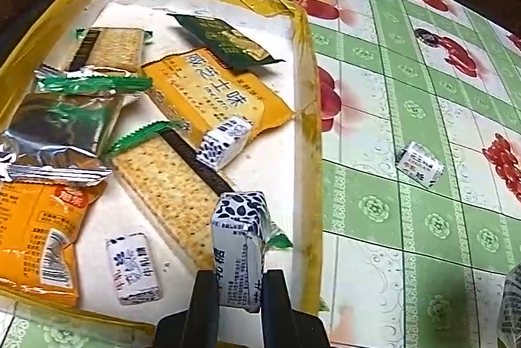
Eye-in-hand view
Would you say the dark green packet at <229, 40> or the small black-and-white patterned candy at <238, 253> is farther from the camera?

From the camera's viewpoint, the farther of the dark green packet at <229, 40> and the small black-and-white patterned candy at <238, 253> is the dark green packet.

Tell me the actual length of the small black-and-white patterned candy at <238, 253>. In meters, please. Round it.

Judging from the image, the small black-and-white patterned candy at <238, 253> is about 0.04 meters long.

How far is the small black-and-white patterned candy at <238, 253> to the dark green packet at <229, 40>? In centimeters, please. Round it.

From the small black-and-white patterned candy at <238, 253> to the dark green packet at <229, 40> it is 21 centimeters.

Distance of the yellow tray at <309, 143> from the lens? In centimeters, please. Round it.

The yellow tray at <309, 143> lies at roughly 23 centimeters from the camera.

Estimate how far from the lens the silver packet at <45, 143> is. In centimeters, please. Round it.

The silver packet at <45, 143> has a depth from the camera of 19 centimeters.

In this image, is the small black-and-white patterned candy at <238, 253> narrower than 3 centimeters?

Yep

